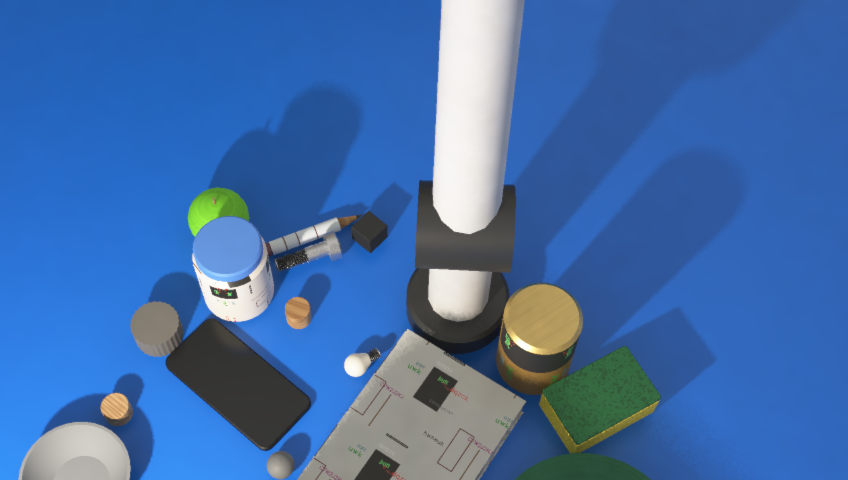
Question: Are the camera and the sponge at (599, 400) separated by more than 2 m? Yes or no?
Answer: no

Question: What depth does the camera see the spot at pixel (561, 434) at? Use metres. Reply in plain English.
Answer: The estimated depth of the spot at pixel (561, 434) from the camera is 1.176 m.

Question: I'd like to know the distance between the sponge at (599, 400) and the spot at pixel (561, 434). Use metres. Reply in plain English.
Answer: In the real scene, the sponge at (599, 400) and the spot at pixel (561, 434) are separated by 0.050 m, point to point.

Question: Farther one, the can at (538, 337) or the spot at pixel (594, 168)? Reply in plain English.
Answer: Between the spot at pixel (594, 168) and the can at (538, 337), the one that lies farther from the camera is the spot at pixel (594, 168).

